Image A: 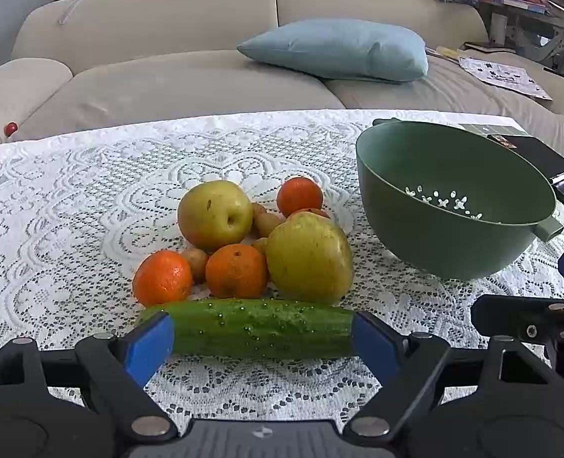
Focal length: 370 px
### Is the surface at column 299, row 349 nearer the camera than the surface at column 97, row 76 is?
yes

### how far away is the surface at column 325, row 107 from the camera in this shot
714 millimeters

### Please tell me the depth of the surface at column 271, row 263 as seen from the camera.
259 millimeters

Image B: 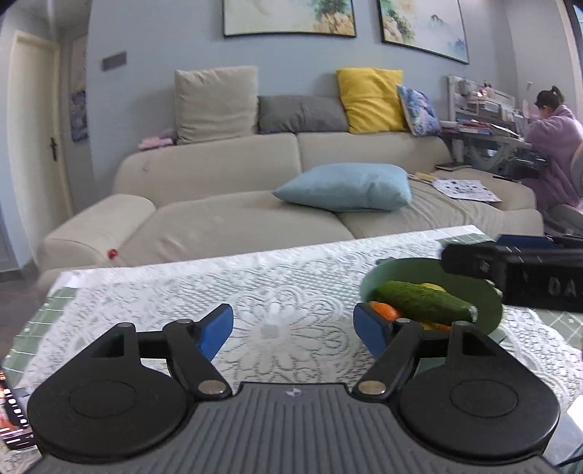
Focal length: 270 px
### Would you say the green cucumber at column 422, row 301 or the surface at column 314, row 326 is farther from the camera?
the surface at column 314, row 326

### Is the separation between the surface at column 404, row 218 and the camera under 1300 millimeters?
yes

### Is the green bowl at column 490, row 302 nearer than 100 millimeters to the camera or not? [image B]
no

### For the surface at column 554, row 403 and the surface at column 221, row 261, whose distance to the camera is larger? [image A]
the surface at column 221, row 261

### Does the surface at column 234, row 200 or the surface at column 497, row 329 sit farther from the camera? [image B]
the surface at column 234, row 200

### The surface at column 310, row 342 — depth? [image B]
358 millimeters

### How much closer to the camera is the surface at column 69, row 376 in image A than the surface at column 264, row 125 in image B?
1242 millimeters

